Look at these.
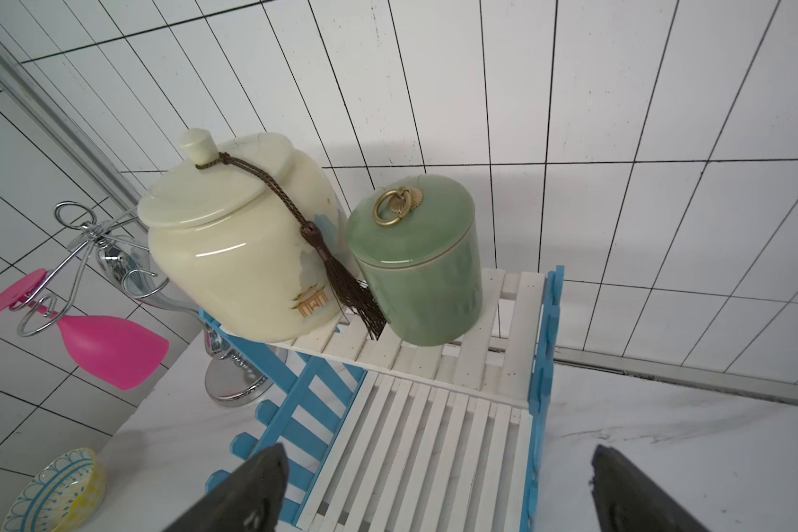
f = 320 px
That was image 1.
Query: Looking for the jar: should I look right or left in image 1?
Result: left
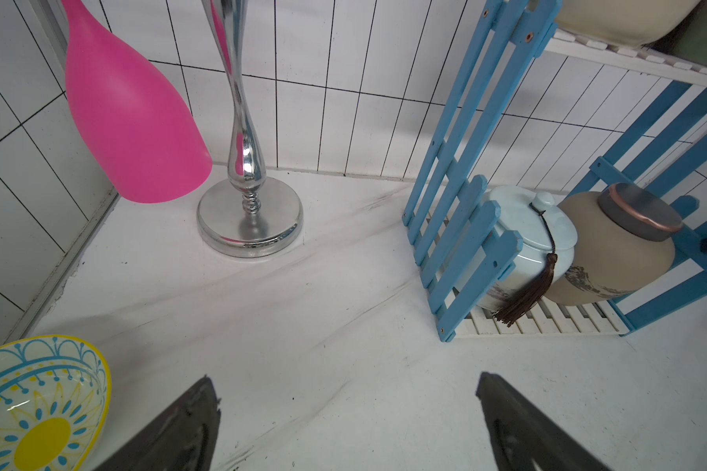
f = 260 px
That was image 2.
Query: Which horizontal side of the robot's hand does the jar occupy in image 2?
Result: right
